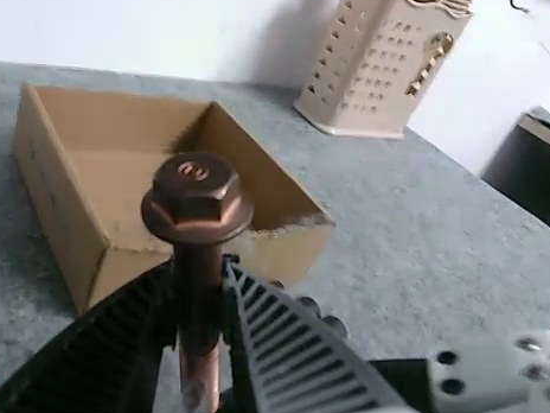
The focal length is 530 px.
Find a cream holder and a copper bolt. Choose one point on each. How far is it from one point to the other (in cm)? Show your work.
Cream holder: at (383, 62), depth ~ 59.0 cm
Copper bolt: at (196, 204), depth ~ 10.1 cm
Difference across the image ~ 23.7 cm
Depth difference = 59.0 - 10.1 = 48.9 cm
Straight-line distance = sqrt(difference across the image**2 + depth difference**2) = sqrt(23.7**2 + 48.9**2) = 54.3 cm
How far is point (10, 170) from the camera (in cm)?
35.4
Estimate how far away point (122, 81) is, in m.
0.548
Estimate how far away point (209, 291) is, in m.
0.119
